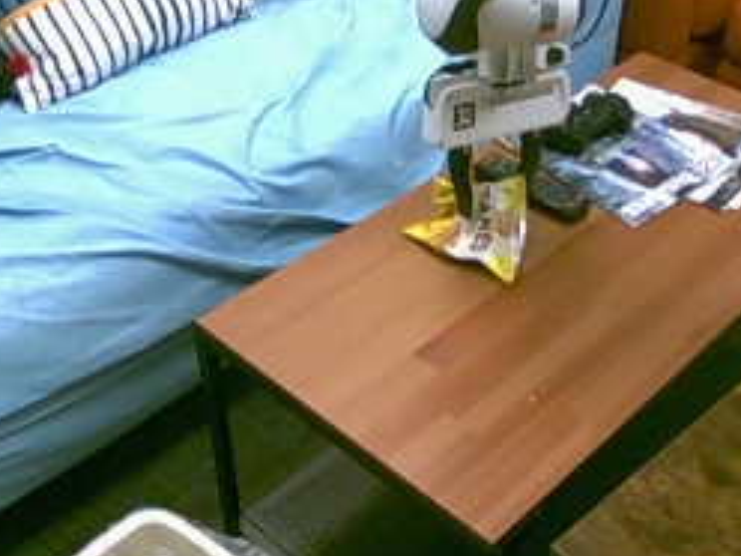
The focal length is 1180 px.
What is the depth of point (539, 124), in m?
1.432
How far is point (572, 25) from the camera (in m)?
1.260
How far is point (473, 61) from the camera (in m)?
1.355
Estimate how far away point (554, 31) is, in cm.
125.6
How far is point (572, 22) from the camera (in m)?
1.257
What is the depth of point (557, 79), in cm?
142.4
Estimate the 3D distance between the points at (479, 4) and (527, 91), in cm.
25.1
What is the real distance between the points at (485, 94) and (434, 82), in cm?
6.7
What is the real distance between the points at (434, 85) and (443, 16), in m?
0.145
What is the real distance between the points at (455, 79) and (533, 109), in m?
0.117
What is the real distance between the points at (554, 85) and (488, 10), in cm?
25.7
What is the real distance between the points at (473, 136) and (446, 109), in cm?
5.5
